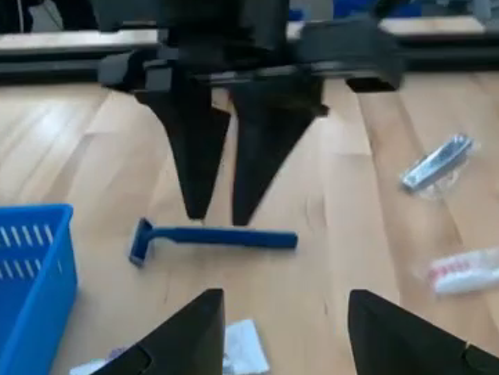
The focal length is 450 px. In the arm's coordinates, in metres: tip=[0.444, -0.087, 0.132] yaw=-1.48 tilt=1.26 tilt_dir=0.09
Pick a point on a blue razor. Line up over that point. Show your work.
Blue razor: at (213, 238)
Where the gripper would land: below the image
Gap right in the image ≈ -0.038 m
Gap up in the image ≈ 0.170 m
Image right, in the arm's axes = (cos(yaw), sin(yaw)) = (cos(-1.48), sin(-1.48)) = (0.091, -0.996)
Image up, in the arm's axes = (-sin(yaw), cos(yaw)) = (0.996, 0.091)
Move = gap right * image right + gap up * image up = -0.038 * (0.091, -0.996) + 0.170 * (0.996, 0.091) = (0.166, 0.053) m
Goal = tip + move = (0.444, -0.087) + (0.166, 0.053) = (0.610, -0.034) m
Length of the move = sqrt(0.166^2 + 0.053^2) = 0.174 m
Already lined up (within 0.02 m)? 0.174 >= 0.02, so no
